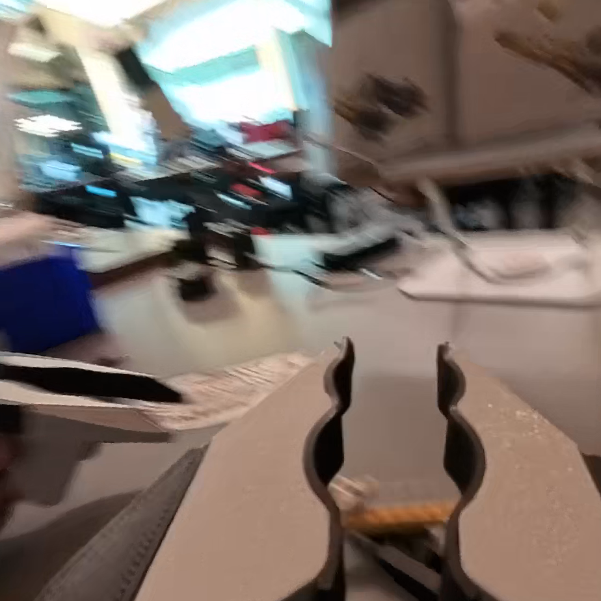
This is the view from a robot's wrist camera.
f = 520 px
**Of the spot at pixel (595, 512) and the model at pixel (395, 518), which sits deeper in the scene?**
The model at pixel (395, 518) is more distant.

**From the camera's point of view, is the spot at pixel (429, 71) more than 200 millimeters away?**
Yes.

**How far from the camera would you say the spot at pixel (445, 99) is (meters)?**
0.460 meters, roughly.

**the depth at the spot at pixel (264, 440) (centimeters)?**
Depth: 9.6 centimeters.

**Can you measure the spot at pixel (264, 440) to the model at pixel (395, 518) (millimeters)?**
Roughly 153 millimeters.

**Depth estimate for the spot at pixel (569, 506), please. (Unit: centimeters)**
I'd say 7.1 centimeters.

